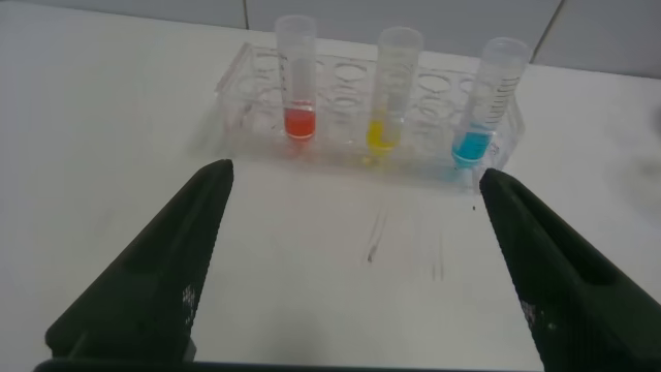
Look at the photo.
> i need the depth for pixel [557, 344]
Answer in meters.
0.08
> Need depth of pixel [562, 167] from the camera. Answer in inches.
13
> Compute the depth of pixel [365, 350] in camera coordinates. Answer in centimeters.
21
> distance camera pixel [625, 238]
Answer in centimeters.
28
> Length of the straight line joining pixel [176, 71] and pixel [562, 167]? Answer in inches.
18
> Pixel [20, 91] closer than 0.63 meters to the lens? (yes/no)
Yes
